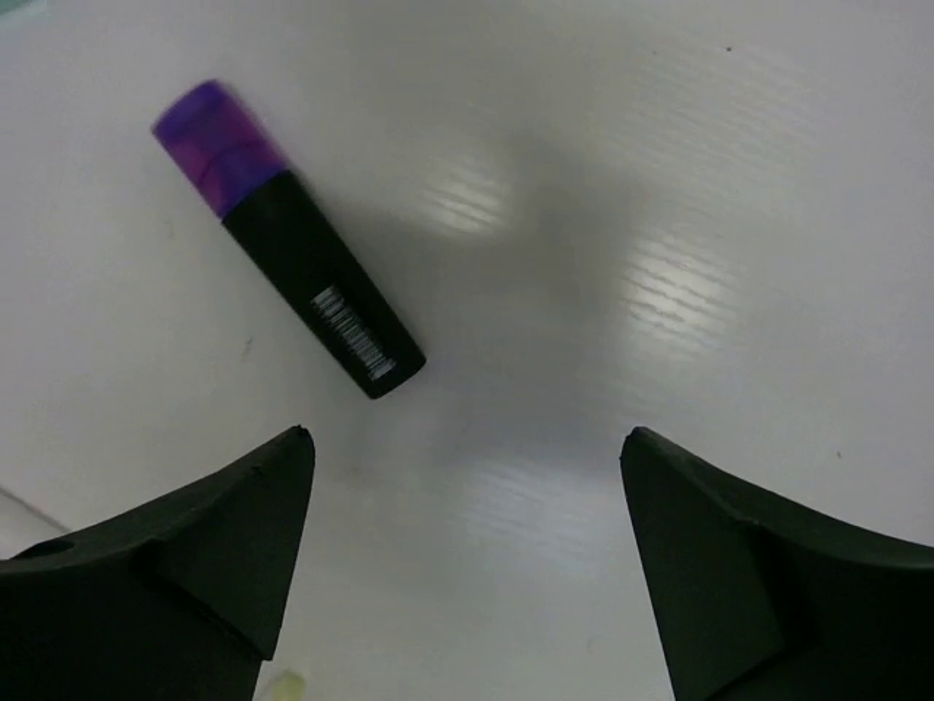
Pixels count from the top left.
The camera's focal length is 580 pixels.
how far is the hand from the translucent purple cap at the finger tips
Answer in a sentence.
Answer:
I'd put it at 4.5 in.
